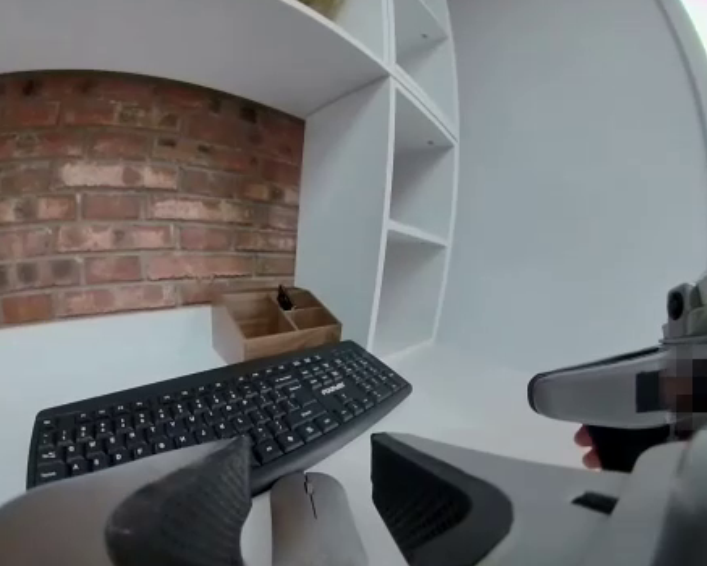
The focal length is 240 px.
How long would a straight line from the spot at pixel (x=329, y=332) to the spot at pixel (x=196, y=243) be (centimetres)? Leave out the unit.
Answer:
33.1
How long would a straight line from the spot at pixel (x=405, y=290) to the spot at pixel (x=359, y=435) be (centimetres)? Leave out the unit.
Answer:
45.9
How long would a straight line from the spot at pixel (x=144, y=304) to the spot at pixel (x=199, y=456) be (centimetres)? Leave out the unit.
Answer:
46.2
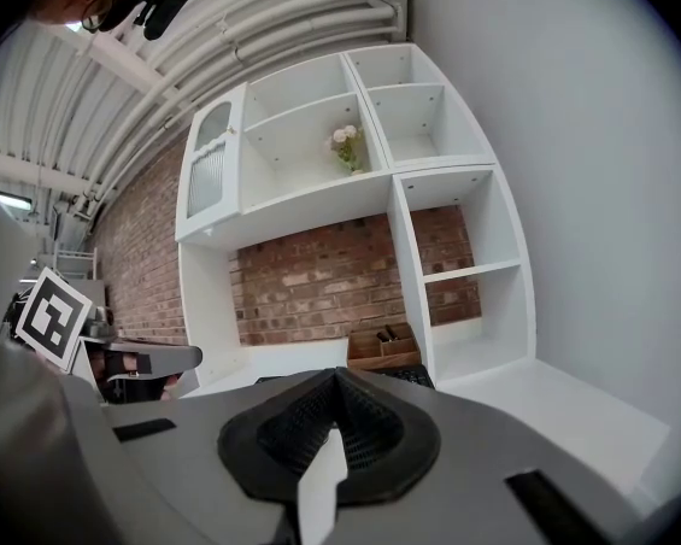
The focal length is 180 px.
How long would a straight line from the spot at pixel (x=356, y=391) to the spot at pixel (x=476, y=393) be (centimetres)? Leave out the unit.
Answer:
37.8
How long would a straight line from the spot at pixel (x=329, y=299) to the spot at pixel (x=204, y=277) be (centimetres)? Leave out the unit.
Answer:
49.3
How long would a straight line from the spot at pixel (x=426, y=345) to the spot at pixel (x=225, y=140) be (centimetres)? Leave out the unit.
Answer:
84.3
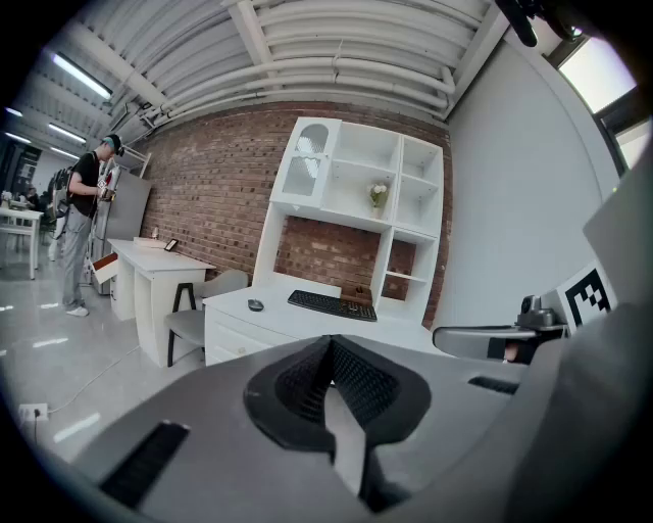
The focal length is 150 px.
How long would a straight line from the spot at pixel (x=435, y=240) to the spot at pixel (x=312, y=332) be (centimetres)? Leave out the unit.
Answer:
80.1
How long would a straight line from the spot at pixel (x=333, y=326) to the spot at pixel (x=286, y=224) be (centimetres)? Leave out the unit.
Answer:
85.3
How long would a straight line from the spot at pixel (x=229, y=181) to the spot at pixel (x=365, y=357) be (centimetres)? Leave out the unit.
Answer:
165.6
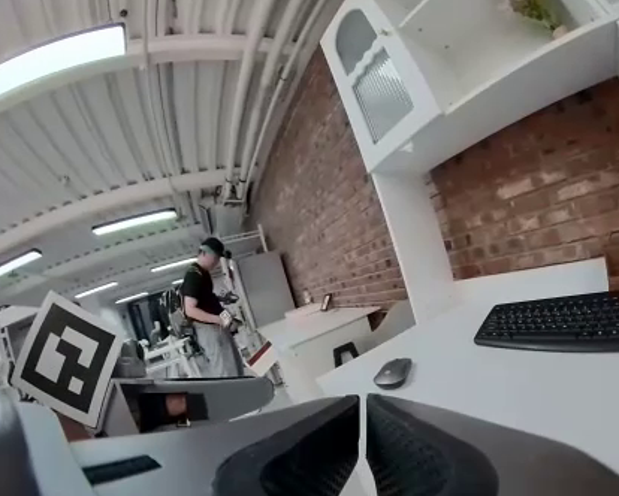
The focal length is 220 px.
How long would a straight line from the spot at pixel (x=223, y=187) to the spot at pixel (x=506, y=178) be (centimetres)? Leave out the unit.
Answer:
334.3
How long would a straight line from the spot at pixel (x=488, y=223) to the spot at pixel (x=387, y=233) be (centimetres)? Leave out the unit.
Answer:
52.3
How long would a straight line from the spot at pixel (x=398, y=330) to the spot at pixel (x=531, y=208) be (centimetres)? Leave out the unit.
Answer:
74.8
